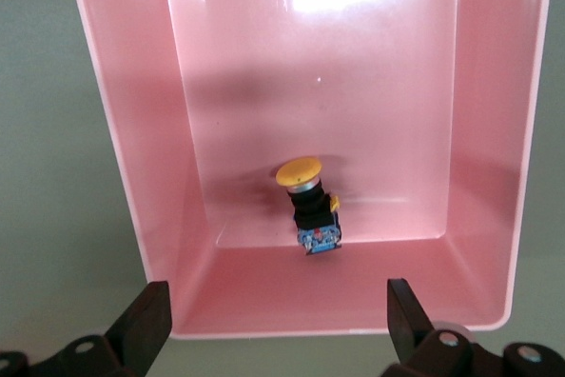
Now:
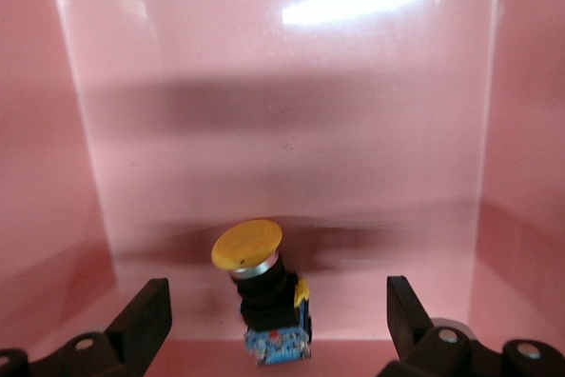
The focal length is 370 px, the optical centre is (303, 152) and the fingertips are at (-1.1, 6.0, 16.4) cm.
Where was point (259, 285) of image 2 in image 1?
[307, 198]
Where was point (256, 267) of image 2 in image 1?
[305, 185]
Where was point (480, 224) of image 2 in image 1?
[452, 164]
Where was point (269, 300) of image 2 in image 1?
[314, 208]
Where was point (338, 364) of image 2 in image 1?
[359, 253]
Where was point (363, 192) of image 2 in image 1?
[374, 140]
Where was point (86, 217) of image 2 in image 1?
[188, 164]
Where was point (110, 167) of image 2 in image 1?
[202, 126]
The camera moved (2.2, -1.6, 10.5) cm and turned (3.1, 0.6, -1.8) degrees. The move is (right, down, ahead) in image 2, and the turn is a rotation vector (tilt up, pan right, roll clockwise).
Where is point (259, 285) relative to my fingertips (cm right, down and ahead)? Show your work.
Match in image 1: (307, 198)
Lens distortion: small
Without the rotation = (307, 198) rotated by (-3.1, -0.6, 1.8) degrees = (301, 219)
Parallax in y = 219 − 285 = -66 px
Pixels from centre = 219 − 152 = 67 px
Depth = (focal length × move down − pixels from centre × move ahead) / parallax = (370 × (-1.6) − 67 × 10.5) / (-66) = (-592 − 703.5) / (-66) = -1295.5 / (-66) = 19.6 cm
Right of the camera = (x − centre x) × depth / focal length = (259 − 303) × 19.6 / 370 = -2.3 cm
Down from the camera = (y − centre y) × depth / focal length = (285 − 152) × 19.6 / 370 = 7.0 cm
From the fingertips = (right, down, depth) − fingertips = (-2.3, 7.0, 19.6) − (-1.1, 6.0, 16.4) = (-1.2, 1.0, 3.2) cm
Between the fingers? no
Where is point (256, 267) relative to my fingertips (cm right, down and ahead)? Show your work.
Match in image 1: (305, 185)
Lens distortion: small
Without the rotation = (305, 185) rotated by (-3.1, -0.6, 1.8) degrees = (300, 205)
Parallax in y = 205 − 267 = -62 px
Pixels from centre = 205 − 152 = 53 px
Depth = (focal length × move down − pixels from centre × move ahead) / parallax = (370 × (-1.6) − 53 × 10.5) / (-62) = (-592 − 556.5) / (-62) = -1148.5 / (-62) = 18.5 cm
Right of the camera = (x − centre x) × depth / focal length = (256 − 303) × 18.5 / 370 = -2.4 cm
Down from the camera = (y − centre y) × depth / focal length = (267 − 152) × 18.5 / 370 = 5.8 cm
From the fingertips = (right, down, depth) − fingertips = (-2.4, 5.8, 18.5) − (-1.1, 6.0, 16.4) = (-1.3, -0.2, 2.1) cm
Between the fingers? no
